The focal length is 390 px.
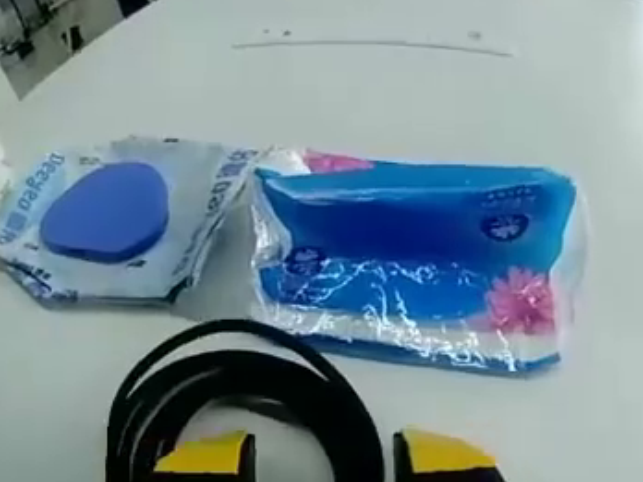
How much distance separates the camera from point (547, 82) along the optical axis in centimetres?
26.3

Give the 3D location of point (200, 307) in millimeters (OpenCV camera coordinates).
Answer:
(-55, 30, 171)

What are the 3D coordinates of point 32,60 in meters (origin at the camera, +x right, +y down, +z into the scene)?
(-3.566, -2.341, 3.476)

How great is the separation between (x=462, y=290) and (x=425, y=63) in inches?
8.95

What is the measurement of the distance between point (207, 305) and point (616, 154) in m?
0.263

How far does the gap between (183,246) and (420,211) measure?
11.2 cm

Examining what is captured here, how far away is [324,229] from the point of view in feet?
0.520

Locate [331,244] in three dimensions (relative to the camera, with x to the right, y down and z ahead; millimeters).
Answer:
(4, 1, 162)

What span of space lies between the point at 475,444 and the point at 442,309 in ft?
0.176

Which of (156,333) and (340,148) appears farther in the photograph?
(340,148)

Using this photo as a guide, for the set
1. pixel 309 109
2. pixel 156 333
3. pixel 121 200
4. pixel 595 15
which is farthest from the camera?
pixel 595 15

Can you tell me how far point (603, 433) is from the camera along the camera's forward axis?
0.104 meters

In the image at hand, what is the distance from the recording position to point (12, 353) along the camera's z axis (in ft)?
0.554

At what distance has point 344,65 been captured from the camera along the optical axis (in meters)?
0.310

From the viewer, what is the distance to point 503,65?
0.938 feet

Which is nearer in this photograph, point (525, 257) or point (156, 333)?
point (525, 257)

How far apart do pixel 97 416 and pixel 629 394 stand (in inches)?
8.93

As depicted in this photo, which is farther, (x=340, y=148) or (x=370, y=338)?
(x=340, y=148)

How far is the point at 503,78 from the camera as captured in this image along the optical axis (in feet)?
0.885

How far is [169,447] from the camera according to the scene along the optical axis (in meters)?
0.128

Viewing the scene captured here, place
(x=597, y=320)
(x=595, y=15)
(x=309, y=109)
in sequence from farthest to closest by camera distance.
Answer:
(x=595, y=15) > (x=309, y=109) > (x=597, y=320)

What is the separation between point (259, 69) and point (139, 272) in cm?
22.9

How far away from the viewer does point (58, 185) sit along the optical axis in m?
0.247
